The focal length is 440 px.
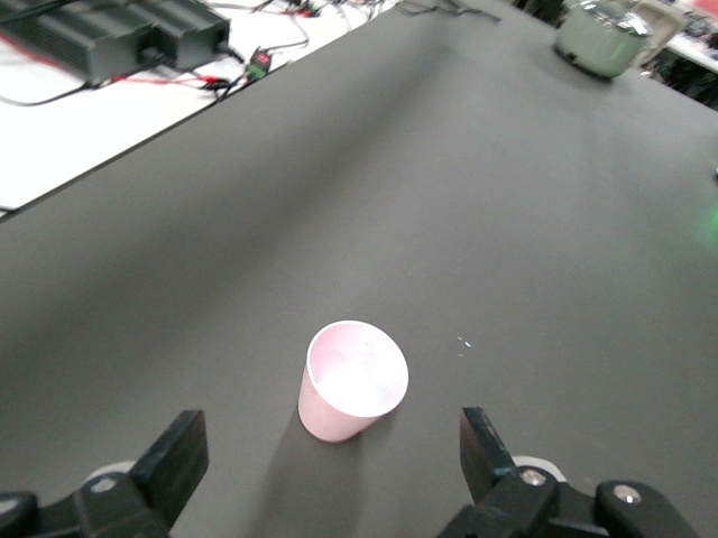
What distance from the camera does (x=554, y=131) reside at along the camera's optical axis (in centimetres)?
92.9

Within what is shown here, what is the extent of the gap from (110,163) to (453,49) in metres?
0.887

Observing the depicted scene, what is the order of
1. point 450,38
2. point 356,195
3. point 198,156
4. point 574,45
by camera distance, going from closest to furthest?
point 198,156, point 356,195, point 450,38, point 574,45

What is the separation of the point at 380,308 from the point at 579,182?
0.560 meters

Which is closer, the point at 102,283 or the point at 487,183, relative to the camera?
the point at 102,283

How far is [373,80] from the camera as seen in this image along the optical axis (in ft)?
2.663

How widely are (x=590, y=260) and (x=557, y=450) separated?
1.111 ft

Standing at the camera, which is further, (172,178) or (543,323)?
(543,323)

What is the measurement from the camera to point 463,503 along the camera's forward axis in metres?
0.356

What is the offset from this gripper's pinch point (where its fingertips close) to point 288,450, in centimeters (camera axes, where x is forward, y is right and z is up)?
(17.6, -4.8, -7.6)

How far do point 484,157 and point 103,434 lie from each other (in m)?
0.674

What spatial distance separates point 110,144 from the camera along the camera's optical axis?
495 millimetres

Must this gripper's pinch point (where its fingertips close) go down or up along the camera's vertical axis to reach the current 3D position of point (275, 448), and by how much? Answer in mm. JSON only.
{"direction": "down", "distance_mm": 74}

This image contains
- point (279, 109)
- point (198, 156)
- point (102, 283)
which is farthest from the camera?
point (279, 109)

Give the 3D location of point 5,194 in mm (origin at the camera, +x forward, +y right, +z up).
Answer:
(406, -337, 75)

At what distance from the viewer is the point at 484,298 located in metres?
0.522

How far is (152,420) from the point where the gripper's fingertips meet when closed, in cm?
22.0

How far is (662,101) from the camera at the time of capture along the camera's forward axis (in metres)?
1.384

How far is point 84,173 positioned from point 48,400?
10.01 inches

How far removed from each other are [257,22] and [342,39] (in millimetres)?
173

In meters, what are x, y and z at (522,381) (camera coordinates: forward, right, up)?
(0.458, 0.169, -0.114)

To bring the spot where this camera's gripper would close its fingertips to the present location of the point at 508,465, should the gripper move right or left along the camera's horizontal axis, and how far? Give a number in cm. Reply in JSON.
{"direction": "right", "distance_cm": 4.9}

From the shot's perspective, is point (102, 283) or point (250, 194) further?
point (250, 194)

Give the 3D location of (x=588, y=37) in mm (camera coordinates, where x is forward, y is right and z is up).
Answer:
(1261, 661, 693)

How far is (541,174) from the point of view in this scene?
77.9 cm

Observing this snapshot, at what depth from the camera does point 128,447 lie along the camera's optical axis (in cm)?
30.5

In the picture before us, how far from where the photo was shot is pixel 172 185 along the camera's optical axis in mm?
481
